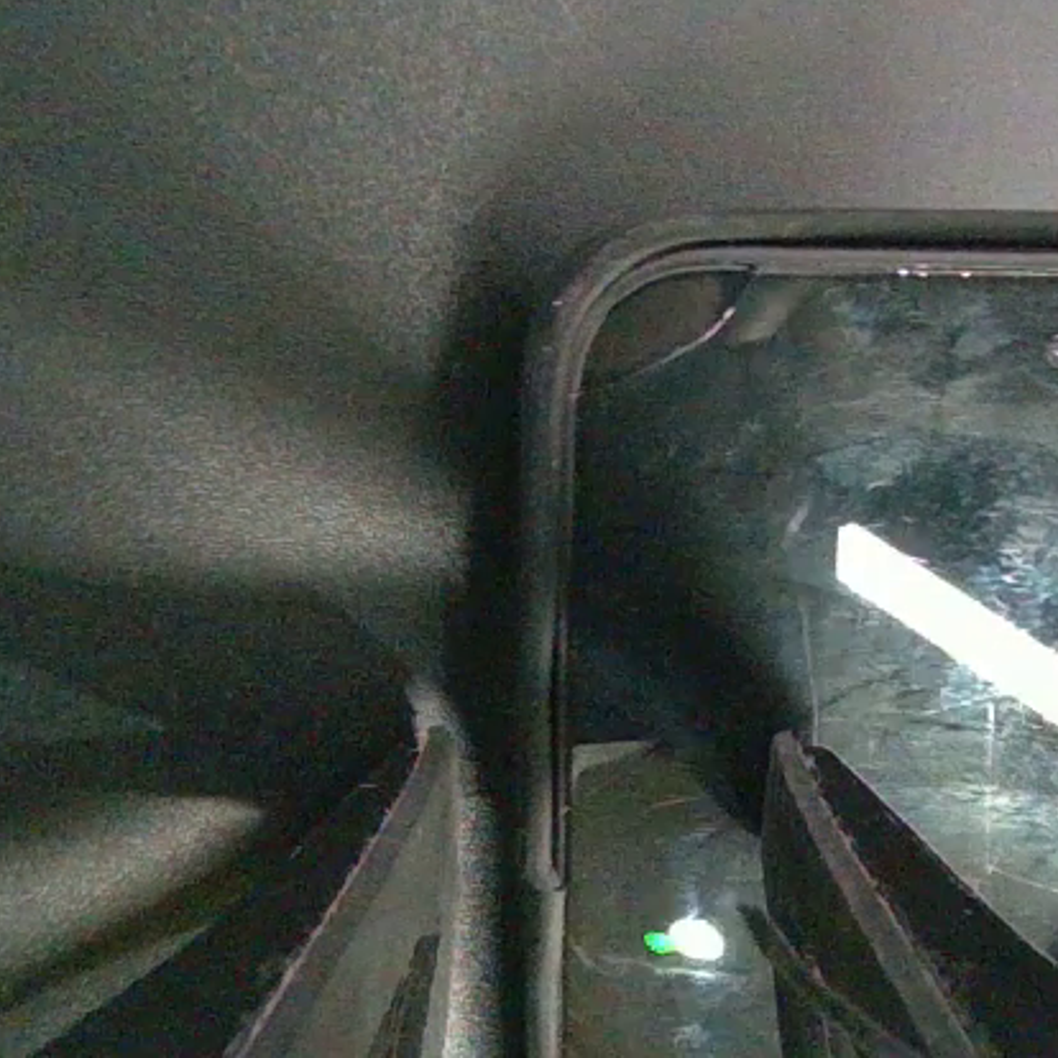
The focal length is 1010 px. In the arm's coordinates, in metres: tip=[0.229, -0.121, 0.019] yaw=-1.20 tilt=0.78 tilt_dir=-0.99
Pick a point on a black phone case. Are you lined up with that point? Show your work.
Black phone case: at (548, 601)
Going straight down, the gripper lands at: (587, 783)
Offset right in the picture ≈ -0.002 m
Offset up in the picture ≈ 0.019 m
Picture right, in the arm's axes = (cos(yaw), sin(yaw)) = (cos(-1.20), sin(-1.20)) = (0.362, -0.932)
Picture up, in the arm's axes = (-sin(yaw), cos(yaw)) = (0.932, 0.362)
Move = offset right · picture right + offset up · picture up = -0.002 · (0.362, -0.932) + 0.019 · (0.932, 0.362) = (0.017, 0.009) m
Target = tip + move = (0.229, -0.121) + (0.017, 0.009) = (0.246, -0.112) m
Length of the move = √(0.017² + 0.009²) = 0.019 m
Lined up (within 0.02 m)? 0.019 < 0.02, so yes
